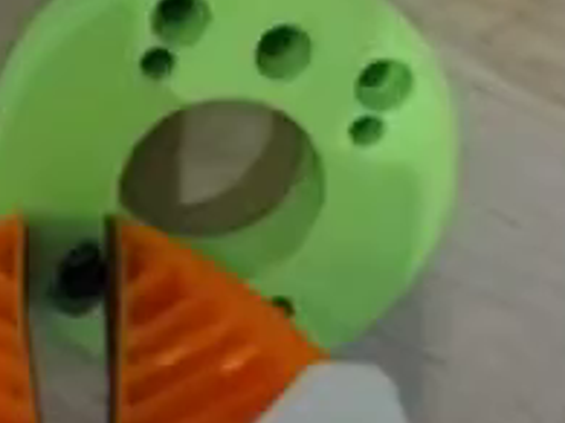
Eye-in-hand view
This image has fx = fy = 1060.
[request] Length of the straight line joining the point at (70, 102) and the lime-green disc at (288, 108)? Use centimetres. Number only.
[reply] 3.8
[request] Length of the straight line joining the point at (427, 143) and the point at (302, 140)? Use centimetres. Number only.
[reply] 2.4
[request] Length of the straight line joining the point at (563, 372) and the point at (27, 247)? Use centimetres. Number only.
[reply] 13.1
[request] Length of the straight line joining the point at (444, 259) and the point at (543, 99)? Use centimetres. Number only.
[reply] 3.9
